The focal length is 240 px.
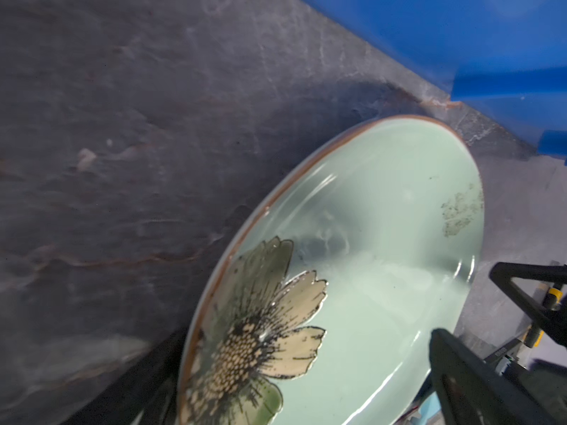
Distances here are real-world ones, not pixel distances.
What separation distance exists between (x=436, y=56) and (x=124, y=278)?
14.2 centimetres

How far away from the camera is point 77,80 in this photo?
67 mm

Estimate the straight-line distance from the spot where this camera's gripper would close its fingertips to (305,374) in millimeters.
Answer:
51

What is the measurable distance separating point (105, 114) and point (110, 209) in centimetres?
2.6

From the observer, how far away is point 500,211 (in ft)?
0.713

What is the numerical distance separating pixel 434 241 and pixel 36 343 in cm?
18.8

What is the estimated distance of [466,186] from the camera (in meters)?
0.133

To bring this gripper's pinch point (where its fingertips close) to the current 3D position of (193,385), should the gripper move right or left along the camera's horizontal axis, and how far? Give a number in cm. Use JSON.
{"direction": "left", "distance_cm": 3.7}

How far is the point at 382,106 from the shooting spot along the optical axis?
11.4 centimetres

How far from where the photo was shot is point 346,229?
0.374 ft

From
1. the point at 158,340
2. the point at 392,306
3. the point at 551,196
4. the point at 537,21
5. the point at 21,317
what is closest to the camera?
the point at 537,21

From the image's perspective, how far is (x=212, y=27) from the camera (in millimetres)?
76

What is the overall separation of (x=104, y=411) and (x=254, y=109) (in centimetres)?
9.1

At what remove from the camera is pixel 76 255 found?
0.257 feet

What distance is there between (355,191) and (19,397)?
0.133 meters

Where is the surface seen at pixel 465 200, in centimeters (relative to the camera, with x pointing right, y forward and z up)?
(11.4, 14.0, 0.7)

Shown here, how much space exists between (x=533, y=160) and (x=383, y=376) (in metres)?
0.251

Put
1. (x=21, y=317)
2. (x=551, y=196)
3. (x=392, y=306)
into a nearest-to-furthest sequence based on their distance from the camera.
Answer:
1. (x=21, y=317)
2. (x=392, y=306)
3. (x=551, y=196)

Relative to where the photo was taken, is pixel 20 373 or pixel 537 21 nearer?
pixel 537 21

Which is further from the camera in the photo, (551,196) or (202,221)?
(551,196)

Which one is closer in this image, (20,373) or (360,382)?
(20,373)

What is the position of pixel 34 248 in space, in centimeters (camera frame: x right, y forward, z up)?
(-6.9, 7.4, -0.9)

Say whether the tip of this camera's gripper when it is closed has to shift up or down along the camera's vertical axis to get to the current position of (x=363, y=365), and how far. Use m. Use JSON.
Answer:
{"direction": "down", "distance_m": 0.045}

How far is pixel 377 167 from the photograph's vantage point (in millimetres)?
106

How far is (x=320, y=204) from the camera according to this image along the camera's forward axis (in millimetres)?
101

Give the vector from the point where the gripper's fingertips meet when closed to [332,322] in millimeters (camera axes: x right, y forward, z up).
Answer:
(19, 36, -7)

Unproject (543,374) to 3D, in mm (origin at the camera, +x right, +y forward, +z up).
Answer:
(128, 107, -75)
